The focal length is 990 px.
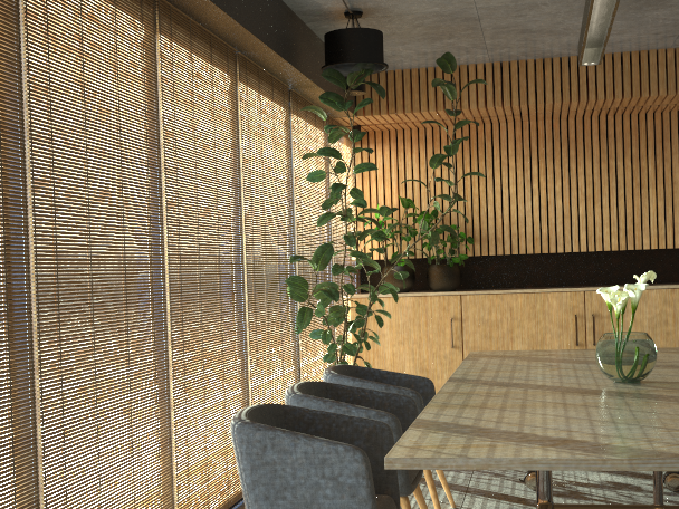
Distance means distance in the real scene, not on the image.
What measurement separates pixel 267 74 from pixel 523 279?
4.45m

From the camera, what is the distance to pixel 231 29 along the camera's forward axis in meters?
6.25

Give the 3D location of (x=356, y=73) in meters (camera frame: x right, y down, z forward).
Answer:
(0.13, -1.37, 7.56)

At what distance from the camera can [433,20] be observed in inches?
313

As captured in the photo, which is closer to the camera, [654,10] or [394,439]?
[394,439]

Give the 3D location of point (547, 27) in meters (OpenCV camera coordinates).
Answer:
(1.73, -1.89, 8.33)

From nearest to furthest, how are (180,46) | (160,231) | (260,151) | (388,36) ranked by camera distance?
(160,231) → (180,46) → (260,151) → (388,36)

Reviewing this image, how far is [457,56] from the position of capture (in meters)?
9.32

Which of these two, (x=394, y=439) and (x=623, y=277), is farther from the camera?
(x=623, y=277)

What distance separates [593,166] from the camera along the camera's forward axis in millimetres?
10567

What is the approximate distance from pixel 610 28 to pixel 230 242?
9.24ft

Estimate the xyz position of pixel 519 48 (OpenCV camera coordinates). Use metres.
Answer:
(1.64, -1.87, 9.10)

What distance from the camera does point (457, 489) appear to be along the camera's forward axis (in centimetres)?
676

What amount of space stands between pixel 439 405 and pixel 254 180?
3279 millimetres

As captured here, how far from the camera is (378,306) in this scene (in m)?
10.4

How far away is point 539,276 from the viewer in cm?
1086

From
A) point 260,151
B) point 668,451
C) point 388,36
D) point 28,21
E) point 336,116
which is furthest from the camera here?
point 336,116

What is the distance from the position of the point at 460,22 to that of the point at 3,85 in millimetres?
4945

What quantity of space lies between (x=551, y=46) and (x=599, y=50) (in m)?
2.69

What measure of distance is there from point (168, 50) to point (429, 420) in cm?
280

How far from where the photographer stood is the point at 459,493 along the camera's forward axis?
6.62 m

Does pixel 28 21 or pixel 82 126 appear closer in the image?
pixel 28 21

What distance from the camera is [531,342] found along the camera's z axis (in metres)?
10.1
